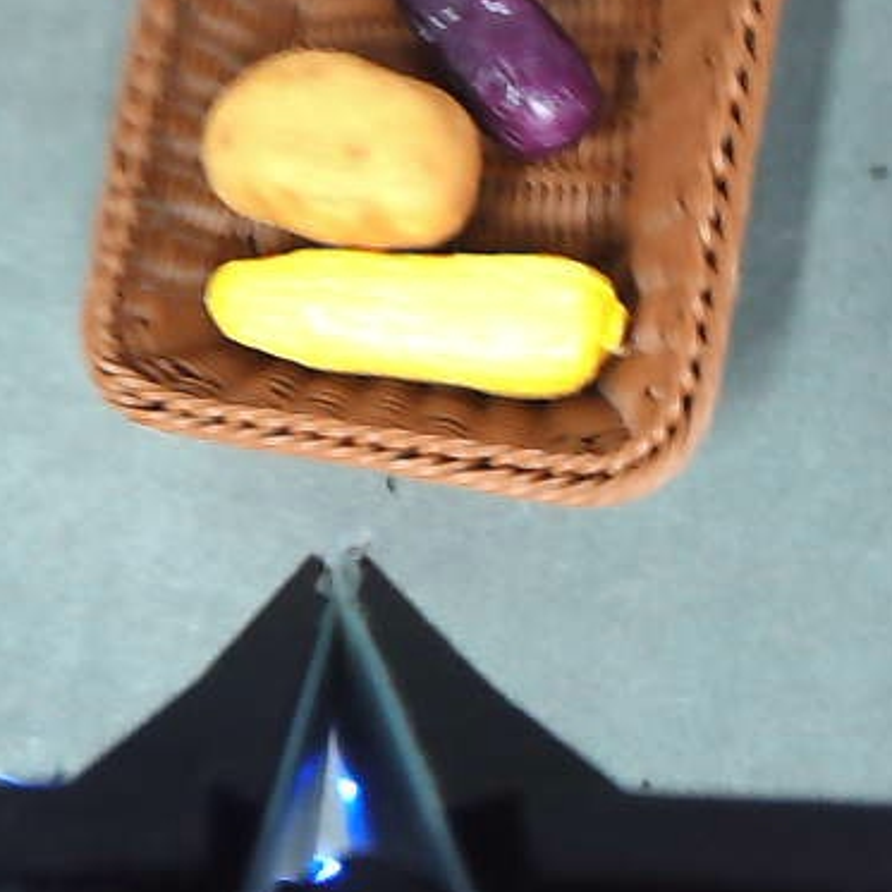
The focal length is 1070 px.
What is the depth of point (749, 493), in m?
0.345
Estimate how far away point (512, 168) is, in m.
0.363
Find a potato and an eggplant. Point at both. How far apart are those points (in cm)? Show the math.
Potato: pixel (328, 147), depth ≈ 31.5 cm
Eggplant: pixel (520, 75), depth ≈ 32.1 cm
Gap across the image ≈ 6.1 cm
Depth gap = 32.1 - 31.5 = 0.6 cm
Distance = √(gap across the image² + depth gap²) = √(6.1² + 0.6²) = 6.1 cm
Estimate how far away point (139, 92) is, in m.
0.342
